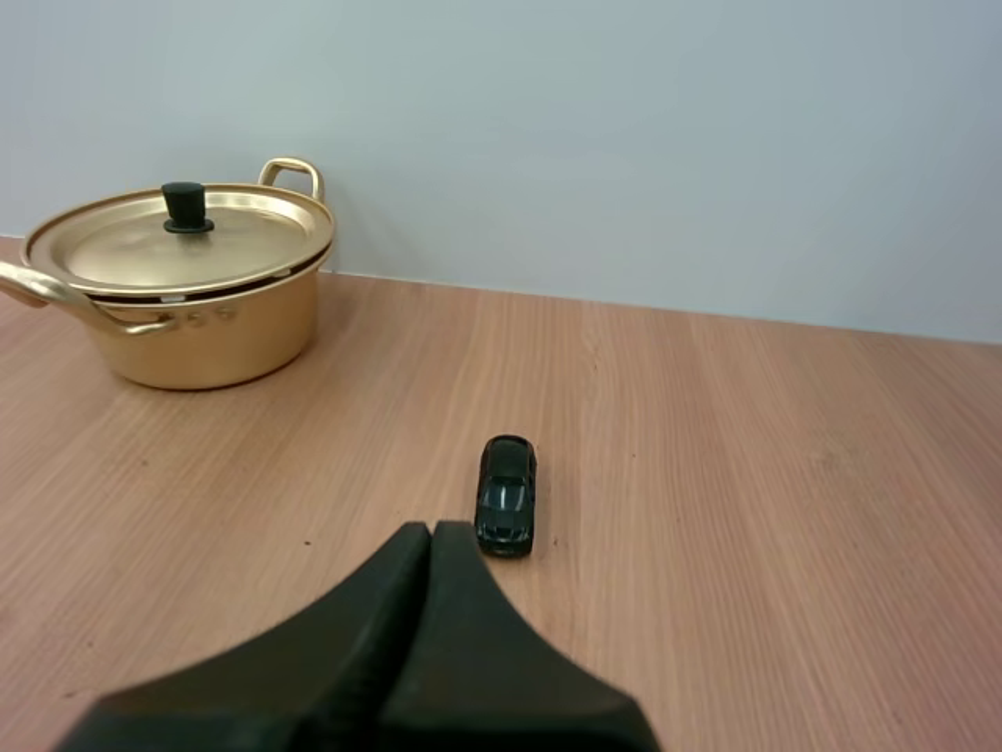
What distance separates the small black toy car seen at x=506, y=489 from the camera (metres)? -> It's 0.280 metres away.
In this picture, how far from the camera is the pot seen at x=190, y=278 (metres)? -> Around 0.315 metres.
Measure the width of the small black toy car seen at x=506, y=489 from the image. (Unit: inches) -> Somewhere near 1.0 inches.
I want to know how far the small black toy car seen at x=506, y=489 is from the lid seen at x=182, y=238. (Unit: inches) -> My estimate is 9.4 inches.
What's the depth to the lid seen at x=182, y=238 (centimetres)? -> I'd estimate 34.9 centimetres.
